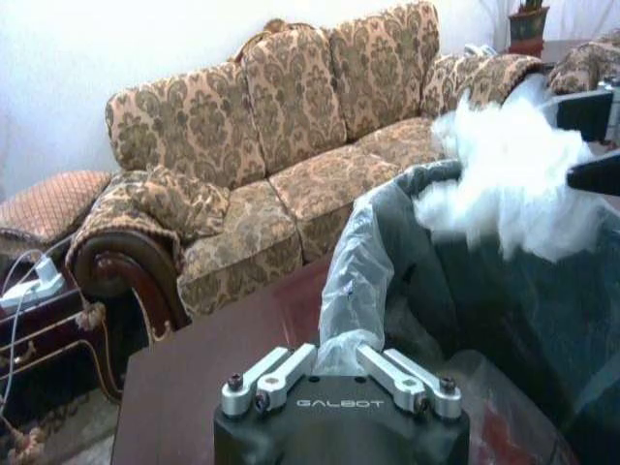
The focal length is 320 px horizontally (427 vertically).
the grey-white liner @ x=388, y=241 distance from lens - 0.3 m
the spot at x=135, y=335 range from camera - 1.4 m
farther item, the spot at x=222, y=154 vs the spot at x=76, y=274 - the spot at x=222, y=154
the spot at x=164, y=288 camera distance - 1.3 m
